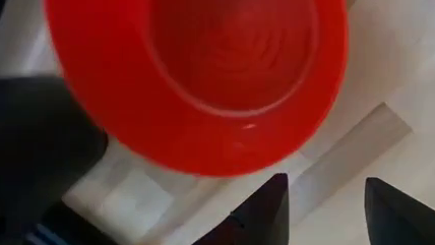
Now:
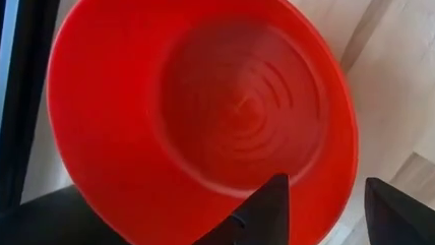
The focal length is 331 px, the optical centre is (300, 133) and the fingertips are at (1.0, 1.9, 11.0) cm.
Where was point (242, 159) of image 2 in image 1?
[223, 78]
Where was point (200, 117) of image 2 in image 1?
[193, 28]
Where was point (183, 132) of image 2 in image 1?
[172, 40]
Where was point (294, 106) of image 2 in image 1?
[287, 35]
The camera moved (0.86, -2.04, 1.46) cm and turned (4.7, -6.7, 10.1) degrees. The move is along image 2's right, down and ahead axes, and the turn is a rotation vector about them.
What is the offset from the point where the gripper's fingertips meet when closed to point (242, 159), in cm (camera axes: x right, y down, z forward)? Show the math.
Same point in image 1: (223, 78)
Lens distortion: small
Without the rotation = (223, 78) rotated by (-4.7, 6.7, -10.1) degrees = (257, 117)
Parallax in y = 117 - 159 = -42 px
Pixels from centre = 117 - 133 = -16 px
Depth = (focal length · move down - pixels from centre · move ahead) / parallax = (331 · (-2.04) - (-16) · 1.46) / (-42) = (-675.24 - (-23.36)) / (-42) = -651.88 / (-42) = 15.5 cm
Right of the camera = (x - centre x) · depth / focal length = (242 - 300) · 15.5 / 331 = -2.7 cm
Down from the camera = (y - centre y) · depth / focal length = (159 - 133) · 15.5 / 331 = 1.2 cm
From the fingertips = (right, down, depth) - fingertips = (-2.7, 1.2, 15.5) - (1.0, 1.9, 11.0) = (-3.7, -0.7, 4.5) cm
Would the fingertips close on that exact spot? no
